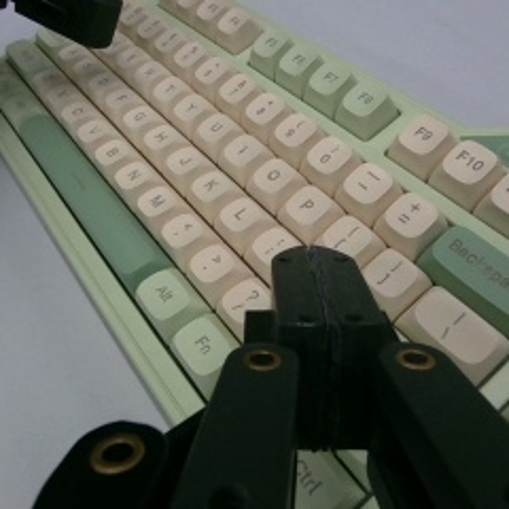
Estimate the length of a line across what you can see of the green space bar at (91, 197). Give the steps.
Physical span ≈ 1.6 cm
Endpoints: (73, 211), (107, 186)
Span in pixels = √((107 − 73)² + (211 − 186)²) = 42 px
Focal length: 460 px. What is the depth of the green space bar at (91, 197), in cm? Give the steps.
Distance from the camera = focal length × physical span / span in pixels = 460 × 1.6 / 42 = 17.5 cm
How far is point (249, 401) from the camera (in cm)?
6.1
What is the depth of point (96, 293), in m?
0.163
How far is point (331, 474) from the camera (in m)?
0.114
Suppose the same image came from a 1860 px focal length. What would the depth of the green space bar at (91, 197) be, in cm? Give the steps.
Distance from the camera = focal length × physical span / span in pixels = 1860 × 1.6 / 42 = 70.9 cm
